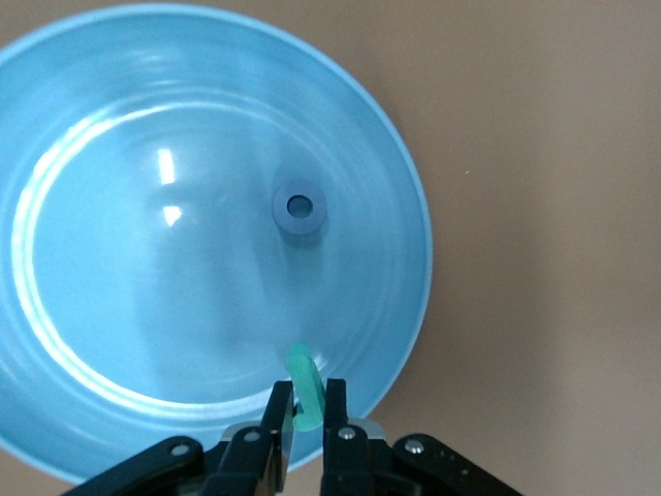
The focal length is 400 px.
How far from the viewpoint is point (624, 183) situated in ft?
0.751

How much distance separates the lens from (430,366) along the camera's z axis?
217 mm

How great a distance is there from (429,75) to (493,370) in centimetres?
16.3

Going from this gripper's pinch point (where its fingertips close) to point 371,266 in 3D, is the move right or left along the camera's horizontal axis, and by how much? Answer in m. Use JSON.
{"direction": "right", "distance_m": 0.028}

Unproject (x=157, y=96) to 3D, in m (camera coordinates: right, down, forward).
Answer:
(-0.072, -0.064, 0.163)

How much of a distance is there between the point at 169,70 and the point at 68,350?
0.407ft

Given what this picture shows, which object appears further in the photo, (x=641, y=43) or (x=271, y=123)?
(x=641, y=43)

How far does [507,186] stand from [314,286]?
4.57 inches

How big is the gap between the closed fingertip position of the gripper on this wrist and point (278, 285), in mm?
55

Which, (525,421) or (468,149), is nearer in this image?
(468,149)

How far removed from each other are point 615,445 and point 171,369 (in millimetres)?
274

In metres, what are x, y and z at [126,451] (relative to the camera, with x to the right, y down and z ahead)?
(-0.089, 0.085, 0.170)

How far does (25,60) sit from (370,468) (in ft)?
0.561

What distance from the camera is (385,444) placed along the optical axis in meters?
0.121

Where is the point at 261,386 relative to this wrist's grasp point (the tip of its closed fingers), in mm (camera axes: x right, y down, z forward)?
(-24, 1, 25)

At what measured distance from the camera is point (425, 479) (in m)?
0.099

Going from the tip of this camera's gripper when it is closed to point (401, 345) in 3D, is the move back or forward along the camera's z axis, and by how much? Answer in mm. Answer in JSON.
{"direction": "forward", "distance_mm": 24}

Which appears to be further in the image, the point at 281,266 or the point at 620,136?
the point at 620,136

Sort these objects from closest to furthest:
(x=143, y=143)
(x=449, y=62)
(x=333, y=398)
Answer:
(x=333, y=398) → (x=143, y=143) → (x=449, y=62)

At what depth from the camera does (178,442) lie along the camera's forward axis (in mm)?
110

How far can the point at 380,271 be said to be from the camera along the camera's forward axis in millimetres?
192

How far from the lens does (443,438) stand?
225 millimetres

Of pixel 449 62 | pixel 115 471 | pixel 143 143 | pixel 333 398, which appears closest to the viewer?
pixel 115 471

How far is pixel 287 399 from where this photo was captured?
144mm

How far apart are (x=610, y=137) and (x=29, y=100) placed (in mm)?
279

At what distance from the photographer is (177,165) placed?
171 millimetres

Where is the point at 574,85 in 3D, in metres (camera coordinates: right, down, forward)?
(0.130, -0.090, 0.213)
